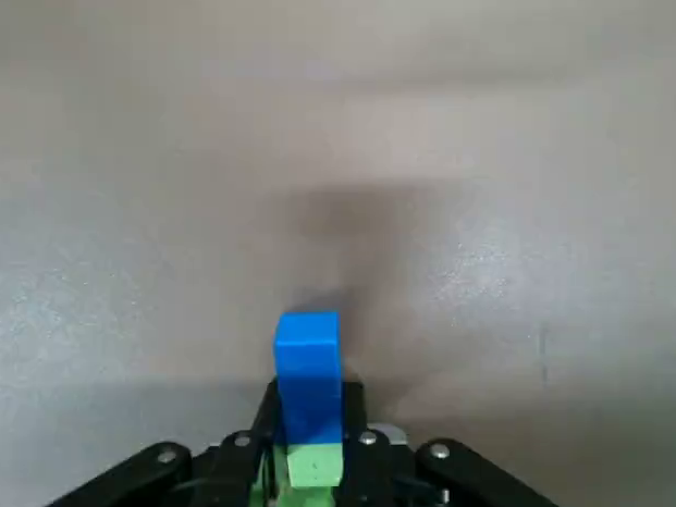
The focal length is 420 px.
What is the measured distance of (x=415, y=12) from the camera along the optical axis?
11.4 cm

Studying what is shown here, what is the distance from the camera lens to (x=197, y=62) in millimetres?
118

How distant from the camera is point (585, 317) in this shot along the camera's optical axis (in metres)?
0.14

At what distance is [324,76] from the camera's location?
119 mm

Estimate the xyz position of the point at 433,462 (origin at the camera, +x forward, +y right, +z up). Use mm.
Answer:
(98, 22, -49)

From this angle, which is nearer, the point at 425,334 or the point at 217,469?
the point at 217,469

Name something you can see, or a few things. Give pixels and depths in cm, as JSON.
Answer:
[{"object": "blue cube", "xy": [308, 367], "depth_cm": 11.8}]

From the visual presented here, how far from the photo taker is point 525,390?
152mm

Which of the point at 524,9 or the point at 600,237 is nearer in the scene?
the point at 524,9

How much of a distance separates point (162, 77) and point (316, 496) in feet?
0.44

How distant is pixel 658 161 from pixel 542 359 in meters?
0.07

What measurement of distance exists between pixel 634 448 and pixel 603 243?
8.8cm

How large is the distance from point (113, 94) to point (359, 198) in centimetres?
7.7

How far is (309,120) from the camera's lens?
123 mm

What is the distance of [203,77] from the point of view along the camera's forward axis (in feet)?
0.39

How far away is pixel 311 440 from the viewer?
12.8 centimetres

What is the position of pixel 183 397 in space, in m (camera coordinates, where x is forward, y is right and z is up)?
(0.152, -0.056, -0.052)

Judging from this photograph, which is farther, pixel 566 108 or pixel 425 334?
pixel 425 334
